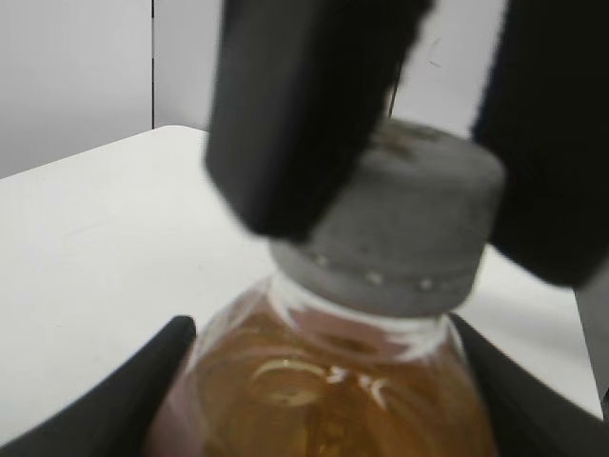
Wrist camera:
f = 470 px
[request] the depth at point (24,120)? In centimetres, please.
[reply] 59.2 centimetres
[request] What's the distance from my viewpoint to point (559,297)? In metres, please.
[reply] 0.452 metres
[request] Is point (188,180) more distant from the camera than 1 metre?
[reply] no
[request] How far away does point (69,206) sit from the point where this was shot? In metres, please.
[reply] 0.466 metres
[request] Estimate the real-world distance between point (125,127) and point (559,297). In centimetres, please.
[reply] 64.6 centimetres
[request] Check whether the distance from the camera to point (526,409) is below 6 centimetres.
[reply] no
